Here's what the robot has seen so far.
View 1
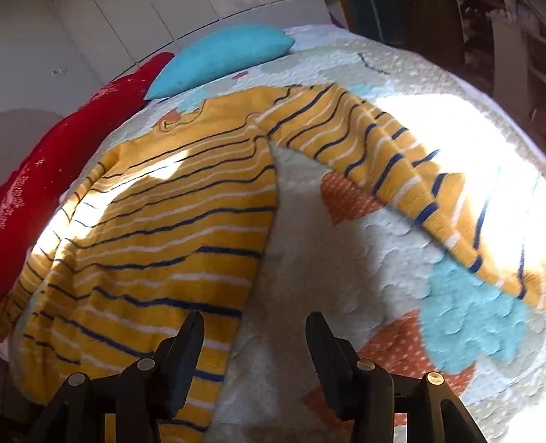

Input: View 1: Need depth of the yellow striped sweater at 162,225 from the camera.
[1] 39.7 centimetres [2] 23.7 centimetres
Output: [2]
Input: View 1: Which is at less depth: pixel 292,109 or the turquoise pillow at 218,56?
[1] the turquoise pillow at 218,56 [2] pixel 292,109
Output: [2]
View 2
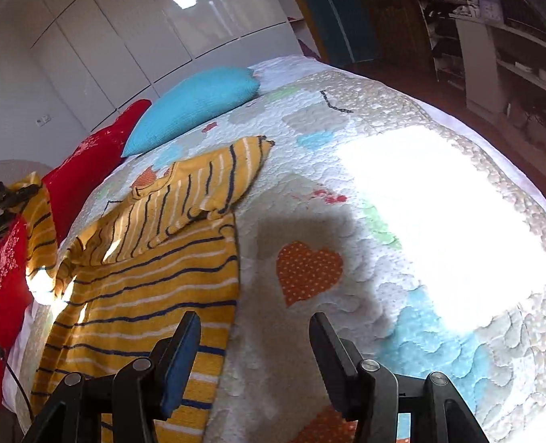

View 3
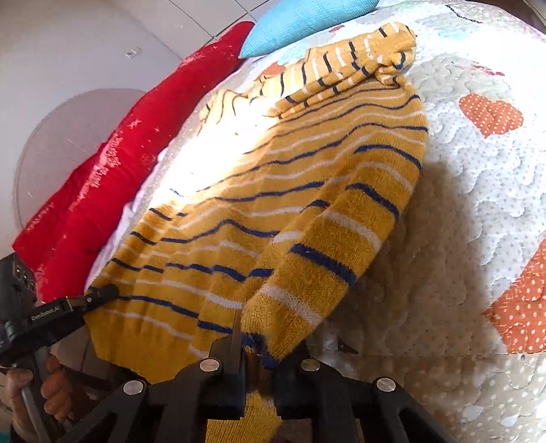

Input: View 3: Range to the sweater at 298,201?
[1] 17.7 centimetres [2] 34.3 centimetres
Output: [1]
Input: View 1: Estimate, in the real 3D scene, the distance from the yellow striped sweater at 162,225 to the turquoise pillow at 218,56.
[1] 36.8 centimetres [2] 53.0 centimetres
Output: [2]
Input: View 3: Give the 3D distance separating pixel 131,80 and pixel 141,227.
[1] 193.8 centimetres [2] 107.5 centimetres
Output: [1]
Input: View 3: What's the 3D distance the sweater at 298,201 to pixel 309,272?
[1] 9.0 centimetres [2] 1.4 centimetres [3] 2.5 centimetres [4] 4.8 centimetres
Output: [1]
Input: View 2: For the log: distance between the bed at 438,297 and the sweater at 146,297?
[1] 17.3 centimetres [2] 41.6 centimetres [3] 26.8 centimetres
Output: [3]
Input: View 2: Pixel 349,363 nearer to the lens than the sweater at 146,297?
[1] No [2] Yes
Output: [2]
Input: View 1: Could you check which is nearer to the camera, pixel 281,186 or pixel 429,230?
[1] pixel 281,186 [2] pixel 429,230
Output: [2]
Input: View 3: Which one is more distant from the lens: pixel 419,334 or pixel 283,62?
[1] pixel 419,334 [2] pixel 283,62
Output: [2]
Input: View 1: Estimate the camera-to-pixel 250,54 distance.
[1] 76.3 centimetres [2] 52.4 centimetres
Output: [2]
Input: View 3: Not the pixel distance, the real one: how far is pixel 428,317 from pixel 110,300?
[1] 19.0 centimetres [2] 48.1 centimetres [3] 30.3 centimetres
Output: [3]
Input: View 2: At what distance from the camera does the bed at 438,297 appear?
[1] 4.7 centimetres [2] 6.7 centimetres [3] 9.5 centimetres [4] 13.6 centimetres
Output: [4]
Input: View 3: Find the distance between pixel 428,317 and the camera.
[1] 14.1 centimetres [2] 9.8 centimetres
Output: [2]
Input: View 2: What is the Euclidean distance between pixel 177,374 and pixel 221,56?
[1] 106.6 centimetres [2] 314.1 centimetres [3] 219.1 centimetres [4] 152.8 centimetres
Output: [3]
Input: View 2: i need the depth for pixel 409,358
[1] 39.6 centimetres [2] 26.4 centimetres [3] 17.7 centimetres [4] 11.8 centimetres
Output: [4]
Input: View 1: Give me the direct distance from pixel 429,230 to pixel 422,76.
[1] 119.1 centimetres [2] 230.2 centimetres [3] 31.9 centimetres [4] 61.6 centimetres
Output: [3]
